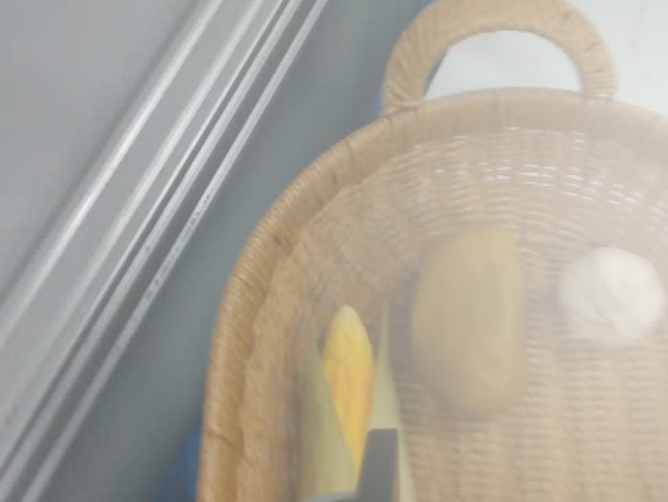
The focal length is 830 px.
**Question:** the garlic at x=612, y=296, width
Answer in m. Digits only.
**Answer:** 0.047

